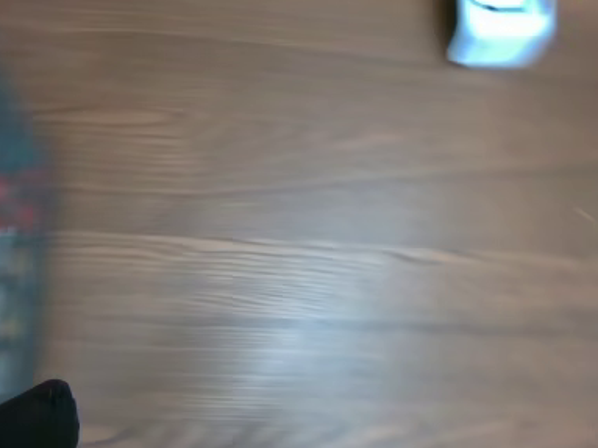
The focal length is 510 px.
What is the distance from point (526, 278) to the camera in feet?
1.627

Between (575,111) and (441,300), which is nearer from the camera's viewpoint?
(441,300)

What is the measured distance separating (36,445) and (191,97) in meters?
0.457

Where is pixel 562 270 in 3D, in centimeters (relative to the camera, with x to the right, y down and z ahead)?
(27.2, 4.8, 50.3)

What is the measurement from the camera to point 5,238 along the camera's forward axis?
0.343 metres

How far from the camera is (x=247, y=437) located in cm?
42.9

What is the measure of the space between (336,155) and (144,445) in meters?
0.312

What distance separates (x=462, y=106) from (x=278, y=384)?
13.66 inches

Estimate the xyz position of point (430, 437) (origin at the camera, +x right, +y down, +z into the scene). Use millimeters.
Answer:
(118, 192, 443)

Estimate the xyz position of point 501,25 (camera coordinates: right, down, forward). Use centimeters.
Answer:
(20.8, -20.3, 50.6)

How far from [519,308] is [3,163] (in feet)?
1.475

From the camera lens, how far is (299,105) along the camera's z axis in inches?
20.50

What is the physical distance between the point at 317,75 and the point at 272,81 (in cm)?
4.8

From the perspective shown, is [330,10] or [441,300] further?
[330,10]

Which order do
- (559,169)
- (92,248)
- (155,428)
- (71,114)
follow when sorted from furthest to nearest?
(559,169) → (71,114) → (92,248) → (155,428)

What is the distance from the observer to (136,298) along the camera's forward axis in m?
0.451

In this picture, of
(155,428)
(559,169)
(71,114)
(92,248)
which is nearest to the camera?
(155,428)

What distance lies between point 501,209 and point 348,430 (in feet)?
0.879

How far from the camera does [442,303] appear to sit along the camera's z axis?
479 millimetres

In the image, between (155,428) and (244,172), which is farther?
(244,172)

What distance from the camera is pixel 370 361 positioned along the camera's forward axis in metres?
0.457

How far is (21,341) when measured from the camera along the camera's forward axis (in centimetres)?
38.0

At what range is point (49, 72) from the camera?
0.500 meters
